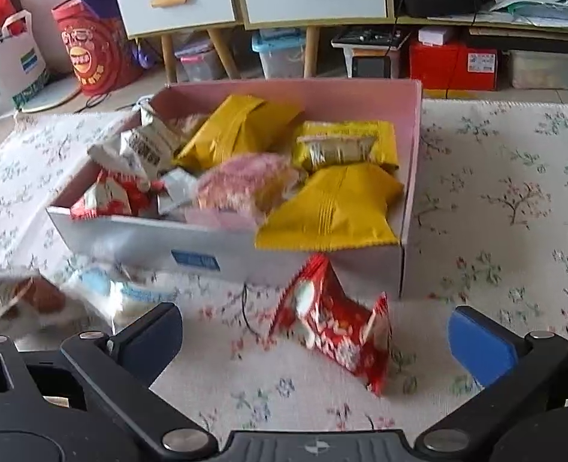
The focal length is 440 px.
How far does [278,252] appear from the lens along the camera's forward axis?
0.24m

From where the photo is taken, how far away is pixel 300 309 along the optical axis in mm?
230

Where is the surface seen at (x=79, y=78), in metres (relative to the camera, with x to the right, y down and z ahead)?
(-0.735, -0.524, 1.399)

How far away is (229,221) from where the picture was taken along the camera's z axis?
230 millimetres

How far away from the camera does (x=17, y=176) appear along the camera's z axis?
45.4 centimetres

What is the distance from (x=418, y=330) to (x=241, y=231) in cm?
11.0

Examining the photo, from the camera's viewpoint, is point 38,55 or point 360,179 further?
point 38,55

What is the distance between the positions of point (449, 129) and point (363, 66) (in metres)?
0.61

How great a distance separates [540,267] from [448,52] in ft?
2.97

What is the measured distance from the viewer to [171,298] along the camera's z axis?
10.91 inches

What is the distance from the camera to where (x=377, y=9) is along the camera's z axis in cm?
96.4

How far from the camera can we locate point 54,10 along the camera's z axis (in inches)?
48.89

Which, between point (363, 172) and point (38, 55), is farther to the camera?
point (38, 55)

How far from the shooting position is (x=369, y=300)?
9.85 inches

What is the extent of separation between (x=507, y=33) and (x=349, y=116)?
790 millimetres

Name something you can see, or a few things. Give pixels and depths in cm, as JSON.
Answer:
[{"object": "floral cloth", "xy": [556, 212], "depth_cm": 27.5}, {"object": "pink-lined cardboard box", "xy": [232, 252], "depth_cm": 25.4}, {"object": "red pack", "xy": [334, 326], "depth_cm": 21.1}]

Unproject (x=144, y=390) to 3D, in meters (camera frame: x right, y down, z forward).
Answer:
(-0.025, 0.028, 0.072)

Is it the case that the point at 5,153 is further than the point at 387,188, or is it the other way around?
the point at 5,153
